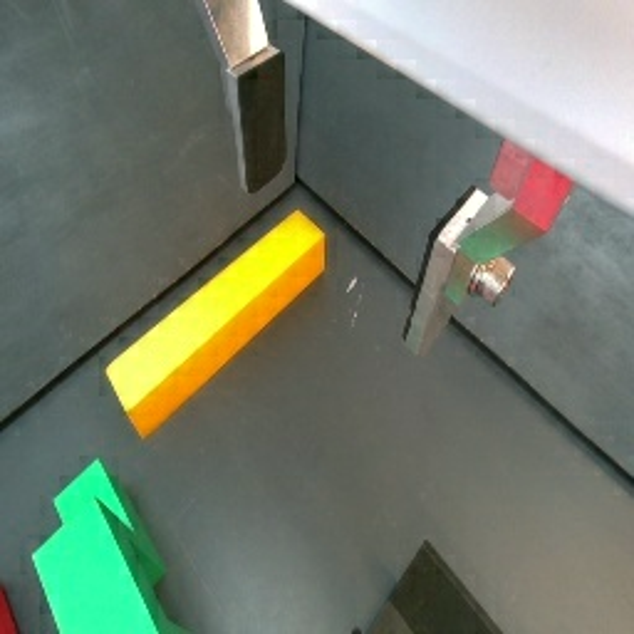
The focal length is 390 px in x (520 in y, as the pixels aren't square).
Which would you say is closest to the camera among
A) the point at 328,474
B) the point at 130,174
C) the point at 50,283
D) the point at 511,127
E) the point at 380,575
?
the point at 511,127

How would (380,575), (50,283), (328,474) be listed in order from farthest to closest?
(50,283)
(328,474)
(380,575)

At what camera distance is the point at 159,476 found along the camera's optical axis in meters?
0.29

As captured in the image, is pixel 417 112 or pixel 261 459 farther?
pixel 417 112

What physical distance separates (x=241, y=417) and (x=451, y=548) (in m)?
0.17

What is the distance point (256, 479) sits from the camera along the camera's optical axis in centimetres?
29.1

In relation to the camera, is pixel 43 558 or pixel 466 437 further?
pixel 466 437

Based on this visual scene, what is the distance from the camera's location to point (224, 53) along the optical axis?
0.421ft

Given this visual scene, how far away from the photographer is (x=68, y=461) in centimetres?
29.6

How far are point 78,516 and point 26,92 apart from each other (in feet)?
0.82

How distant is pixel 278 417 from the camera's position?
314 mm

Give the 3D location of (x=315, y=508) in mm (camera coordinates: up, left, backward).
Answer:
(-103, -5, -281)

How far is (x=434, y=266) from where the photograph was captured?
0.394ft

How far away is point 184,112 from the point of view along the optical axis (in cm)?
36.6

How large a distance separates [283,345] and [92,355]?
0.17 metres

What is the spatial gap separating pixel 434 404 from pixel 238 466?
16.2 centimetres

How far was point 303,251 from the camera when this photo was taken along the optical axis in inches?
13.68

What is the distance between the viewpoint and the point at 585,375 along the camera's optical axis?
299mm

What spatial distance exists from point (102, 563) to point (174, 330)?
6.17 inches

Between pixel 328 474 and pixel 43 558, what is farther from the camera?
pixel 328 474

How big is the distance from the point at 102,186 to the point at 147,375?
0.14m

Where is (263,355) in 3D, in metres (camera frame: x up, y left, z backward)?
(-0.023, 0.040, -0.341)

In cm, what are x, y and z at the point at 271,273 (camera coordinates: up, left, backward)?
(3.0, 3.3, -33.6)
